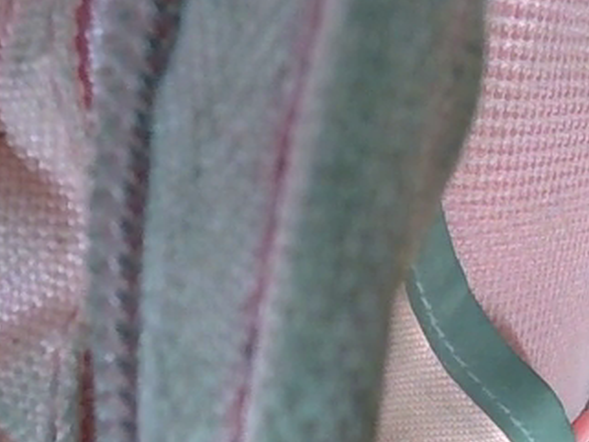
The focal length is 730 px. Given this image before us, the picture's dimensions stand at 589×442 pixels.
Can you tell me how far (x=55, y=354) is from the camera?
0.07 meters

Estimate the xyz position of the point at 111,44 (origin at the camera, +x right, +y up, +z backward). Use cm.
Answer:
(-1.7, 1.6, -6.6)

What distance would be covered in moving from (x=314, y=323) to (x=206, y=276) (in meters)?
0.01

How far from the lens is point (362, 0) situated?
0.205ft

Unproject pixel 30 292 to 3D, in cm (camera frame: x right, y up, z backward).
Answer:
(-2.5, -0.7, -6.9)

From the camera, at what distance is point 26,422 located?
7.1 cm

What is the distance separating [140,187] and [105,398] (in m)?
0.02

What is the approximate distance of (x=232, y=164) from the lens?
0.207 ft

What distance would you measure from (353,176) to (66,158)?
27mm

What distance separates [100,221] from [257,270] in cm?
1.7

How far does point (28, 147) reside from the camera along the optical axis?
0.07 meters

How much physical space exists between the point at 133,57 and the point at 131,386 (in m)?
0.03

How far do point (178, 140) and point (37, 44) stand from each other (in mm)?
16

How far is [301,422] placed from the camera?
0.195ft

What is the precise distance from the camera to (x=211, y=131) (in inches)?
2.52

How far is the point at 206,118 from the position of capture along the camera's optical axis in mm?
64

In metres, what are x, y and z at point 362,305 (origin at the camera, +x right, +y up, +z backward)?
(0.006, -0.007, -0.062)

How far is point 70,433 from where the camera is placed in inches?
2.79
